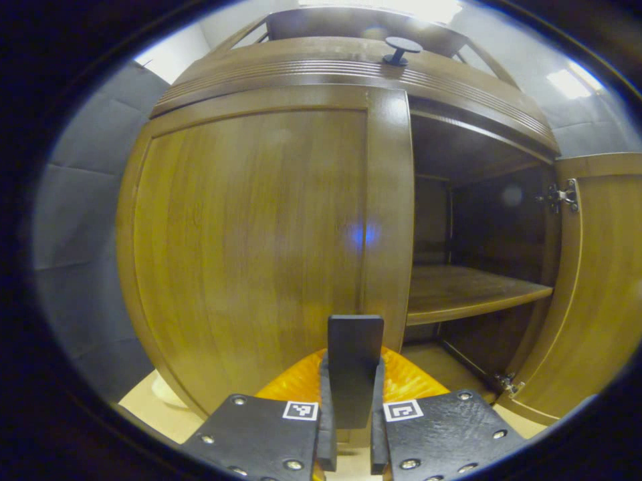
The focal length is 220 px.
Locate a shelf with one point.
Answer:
[465,290]

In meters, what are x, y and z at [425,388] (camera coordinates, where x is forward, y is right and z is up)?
(0.064, 0.044, -0.075)

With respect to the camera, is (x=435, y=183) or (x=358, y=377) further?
(x=435, y=183)

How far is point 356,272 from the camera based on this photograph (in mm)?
137

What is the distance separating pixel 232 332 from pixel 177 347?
0.076 meters

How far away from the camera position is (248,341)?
0.137 meters

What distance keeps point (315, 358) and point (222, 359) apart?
88 mm

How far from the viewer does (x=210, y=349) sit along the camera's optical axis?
0.139m

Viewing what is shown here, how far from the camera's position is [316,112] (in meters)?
0.133

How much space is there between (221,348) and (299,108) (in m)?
0.220

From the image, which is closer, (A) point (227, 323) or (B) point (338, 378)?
(B) point (338, 378)

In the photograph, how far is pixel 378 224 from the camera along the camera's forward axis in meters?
0.133

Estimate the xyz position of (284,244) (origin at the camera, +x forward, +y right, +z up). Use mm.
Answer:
(137, -24, -3)

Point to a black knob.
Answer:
(400,48)

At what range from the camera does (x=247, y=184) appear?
5.35 inches

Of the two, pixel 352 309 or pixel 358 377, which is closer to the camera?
pixel 358 377

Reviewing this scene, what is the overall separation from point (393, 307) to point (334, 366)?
6.4cm

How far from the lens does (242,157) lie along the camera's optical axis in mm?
135

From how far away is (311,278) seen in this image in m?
0.137
